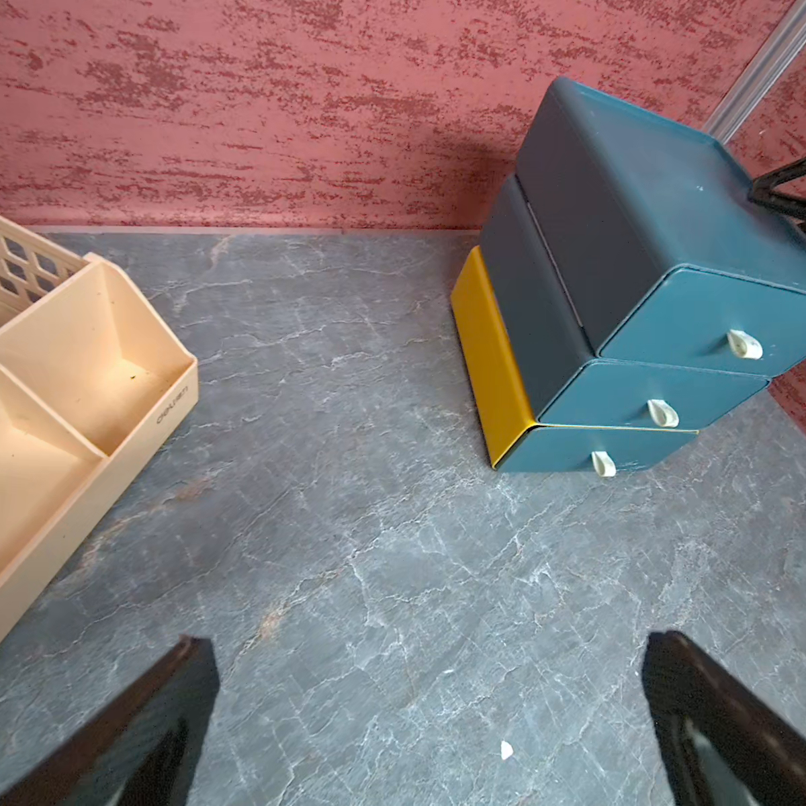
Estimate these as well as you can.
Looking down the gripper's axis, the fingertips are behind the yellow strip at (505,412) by 27.3cm.
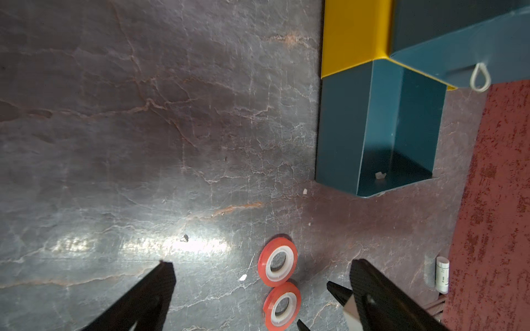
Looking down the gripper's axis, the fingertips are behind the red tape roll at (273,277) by 7.6cm.
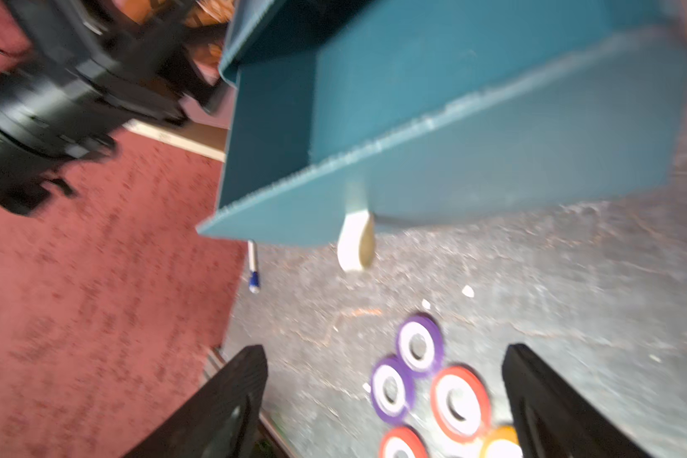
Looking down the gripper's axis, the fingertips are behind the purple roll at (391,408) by 10.6cm.
